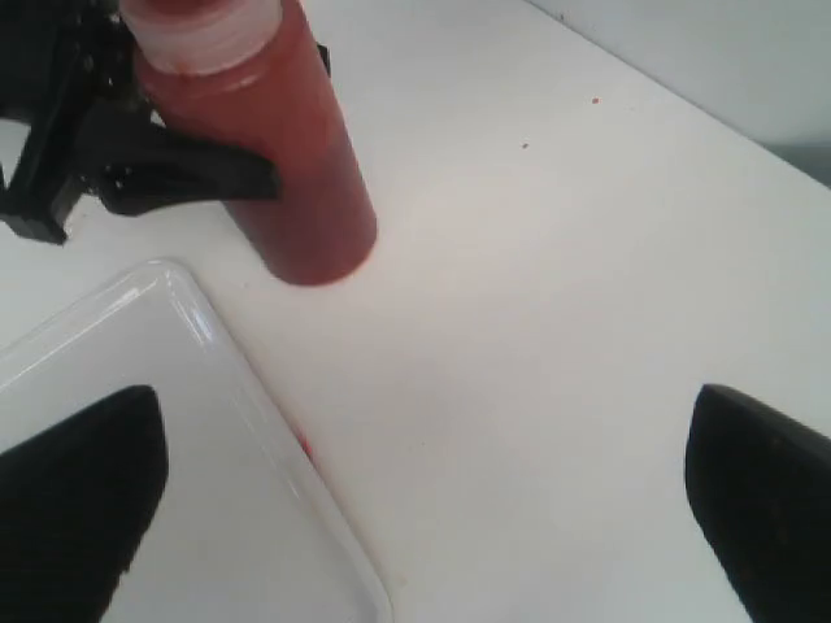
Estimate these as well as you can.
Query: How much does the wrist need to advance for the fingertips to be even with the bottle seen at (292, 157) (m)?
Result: 0.162 metres.
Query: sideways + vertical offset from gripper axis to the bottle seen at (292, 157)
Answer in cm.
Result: Left by 4.9 centimetres and up by 3.1 centimetres.
